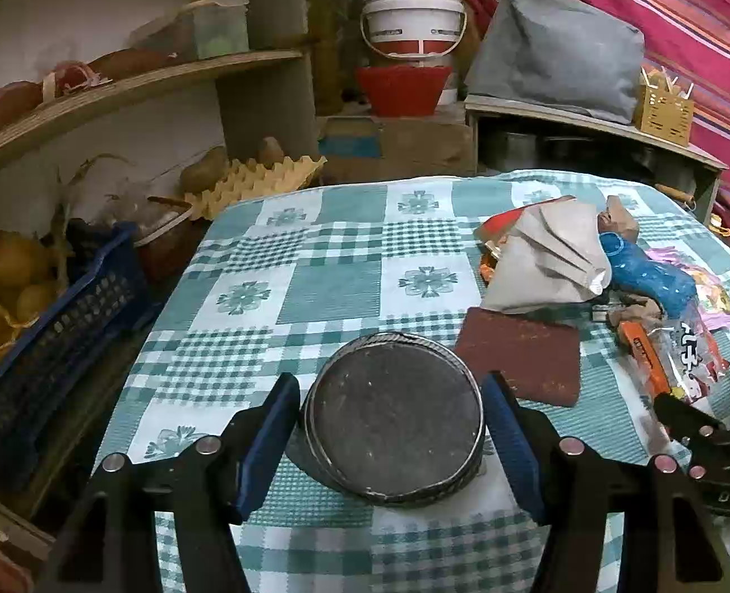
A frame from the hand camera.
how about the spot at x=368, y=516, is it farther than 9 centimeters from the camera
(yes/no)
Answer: Yes
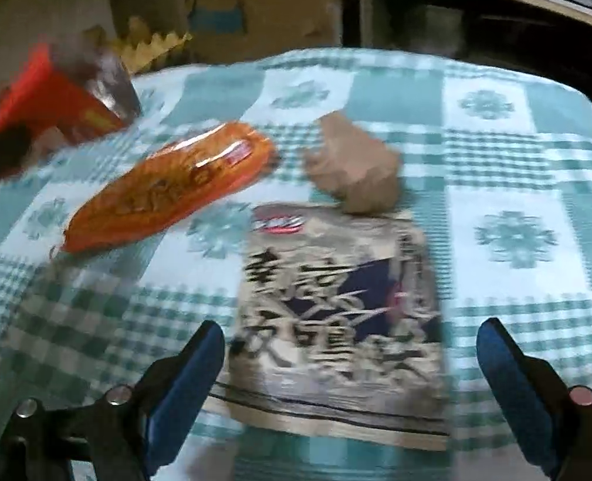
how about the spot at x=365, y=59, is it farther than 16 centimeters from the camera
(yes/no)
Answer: Yes
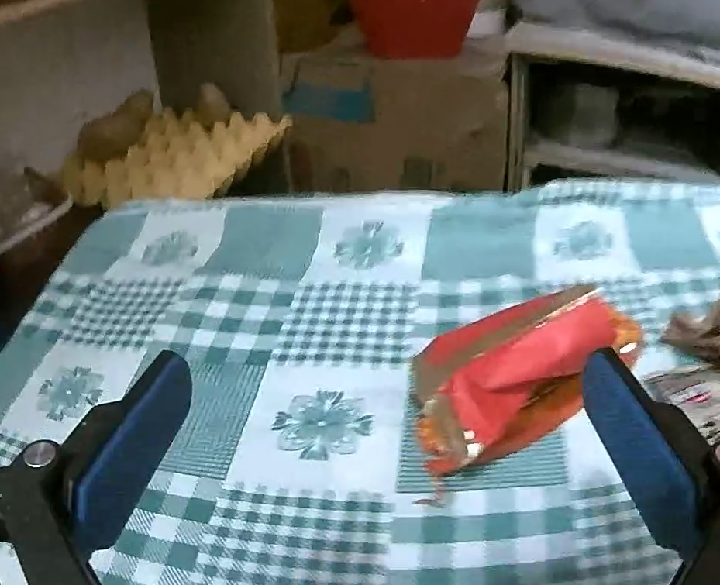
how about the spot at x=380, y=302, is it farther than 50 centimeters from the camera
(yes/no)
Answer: No
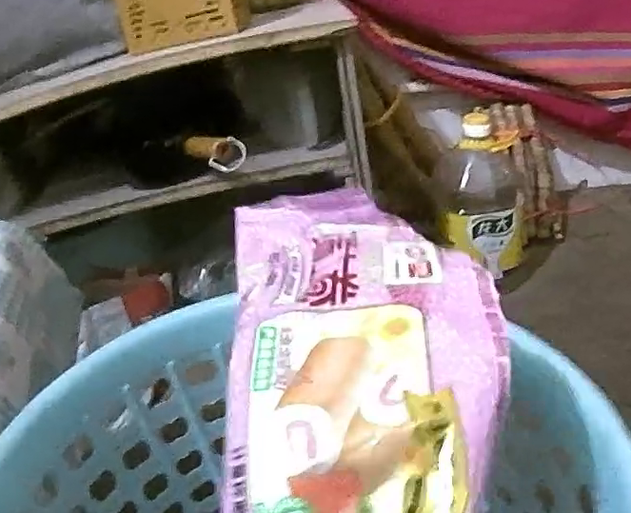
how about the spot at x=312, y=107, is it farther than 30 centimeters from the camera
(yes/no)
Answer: Yes
